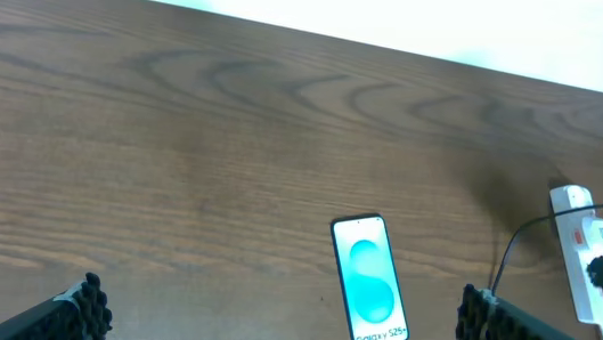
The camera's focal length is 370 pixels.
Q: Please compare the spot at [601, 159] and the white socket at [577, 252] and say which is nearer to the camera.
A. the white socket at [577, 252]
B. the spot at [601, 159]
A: A.
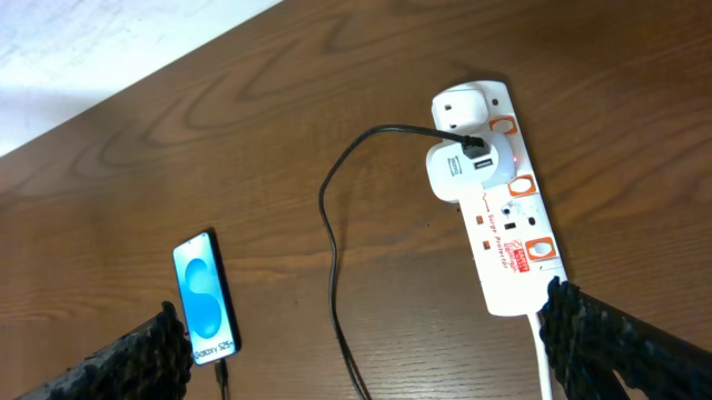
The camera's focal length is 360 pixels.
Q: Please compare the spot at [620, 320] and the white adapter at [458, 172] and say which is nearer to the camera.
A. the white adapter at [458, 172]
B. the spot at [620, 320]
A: B.
